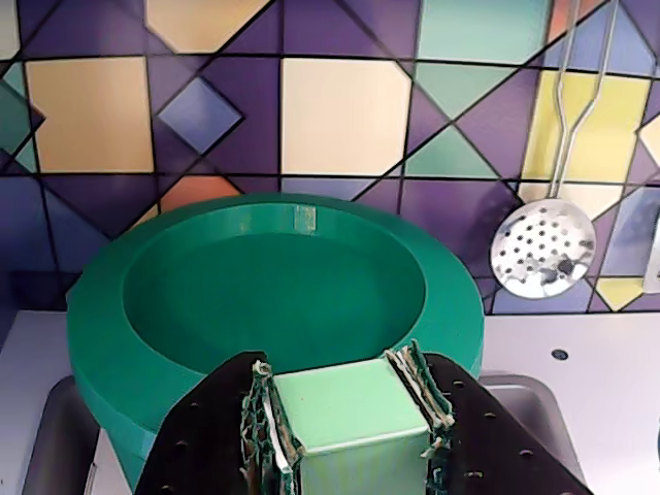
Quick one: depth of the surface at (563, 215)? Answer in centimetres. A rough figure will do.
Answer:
Approx. 35 cm.
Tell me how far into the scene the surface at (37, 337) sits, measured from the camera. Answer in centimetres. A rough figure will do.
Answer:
Approx. 37 cm.
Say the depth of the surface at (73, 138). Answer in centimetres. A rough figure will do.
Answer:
Approx. 33 cm.
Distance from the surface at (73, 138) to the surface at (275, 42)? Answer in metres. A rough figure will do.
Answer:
Approx. 0.11 m.
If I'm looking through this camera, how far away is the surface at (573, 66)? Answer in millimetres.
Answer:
Approx. 325 mm.
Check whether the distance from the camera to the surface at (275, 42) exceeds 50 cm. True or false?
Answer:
False.
